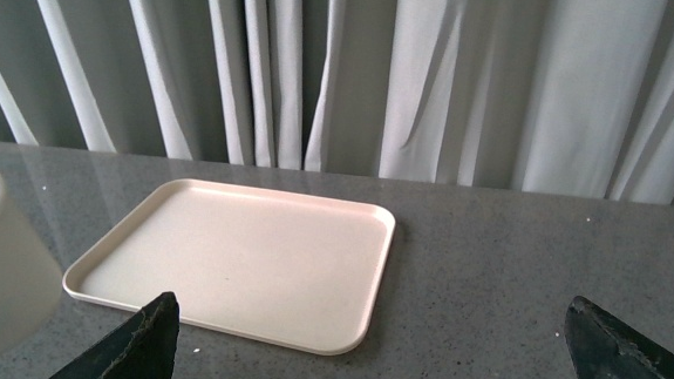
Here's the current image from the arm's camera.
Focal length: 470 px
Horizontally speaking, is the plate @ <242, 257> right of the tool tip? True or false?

false

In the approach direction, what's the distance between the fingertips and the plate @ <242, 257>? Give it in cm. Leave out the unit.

32.6

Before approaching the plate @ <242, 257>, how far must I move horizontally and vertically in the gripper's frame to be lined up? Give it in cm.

left by 10.7 / down by 22.9

